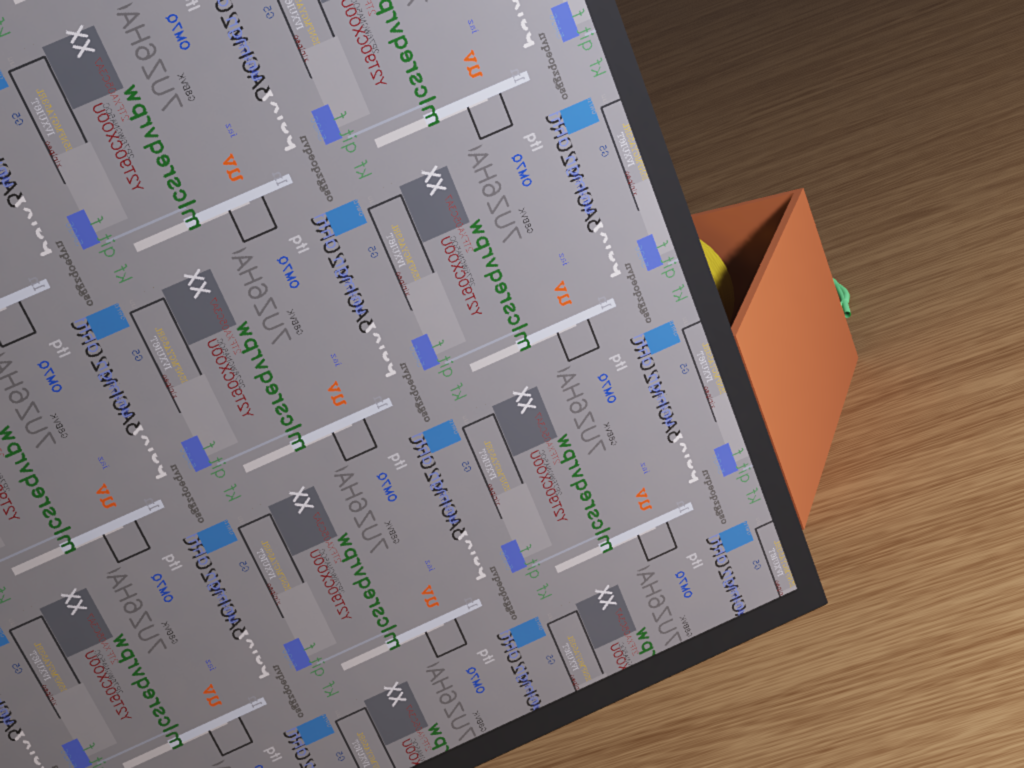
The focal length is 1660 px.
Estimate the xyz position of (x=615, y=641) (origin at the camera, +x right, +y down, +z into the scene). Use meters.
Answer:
(0.036, 0.090, 0.576)

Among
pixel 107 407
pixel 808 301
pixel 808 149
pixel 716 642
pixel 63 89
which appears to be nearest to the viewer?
pixel 63 89

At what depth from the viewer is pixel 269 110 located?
495 millimetres

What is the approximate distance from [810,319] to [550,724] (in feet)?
1.496

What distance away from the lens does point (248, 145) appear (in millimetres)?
497

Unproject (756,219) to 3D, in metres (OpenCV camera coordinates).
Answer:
(0.152, -0.102, 1.029)

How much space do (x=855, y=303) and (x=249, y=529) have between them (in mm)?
688

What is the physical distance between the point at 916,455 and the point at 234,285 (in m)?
0.519

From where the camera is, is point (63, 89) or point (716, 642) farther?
point (716, 642)

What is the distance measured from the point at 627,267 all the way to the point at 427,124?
8.1 cm

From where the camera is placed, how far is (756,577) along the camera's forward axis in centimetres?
58.0

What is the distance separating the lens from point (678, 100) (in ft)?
5.851

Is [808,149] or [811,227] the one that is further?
[808,149]

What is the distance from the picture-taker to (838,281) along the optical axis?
1.180 meters

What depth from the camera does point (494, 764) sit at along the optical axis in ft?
2.641

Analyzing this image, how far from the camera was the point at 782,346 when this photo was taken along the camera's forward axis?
3.013ft

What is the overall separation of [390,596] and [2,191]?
0.180 meters

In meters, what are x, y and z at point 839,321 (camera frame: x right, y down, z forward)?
(0.204, -0.039, 1.033)

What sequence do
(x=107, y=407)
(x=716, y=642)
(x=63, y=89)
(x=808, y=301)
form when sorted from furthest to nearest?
(x=808, y=301)
(x=716, y=642)
(x=107, y=407)
(x=63, y=89)

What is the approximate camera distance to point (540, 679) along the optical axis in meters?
0.574

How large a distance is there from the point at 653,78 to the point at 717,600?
1402 millimetres

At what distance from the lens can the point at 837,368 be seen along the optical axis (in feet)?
3.313
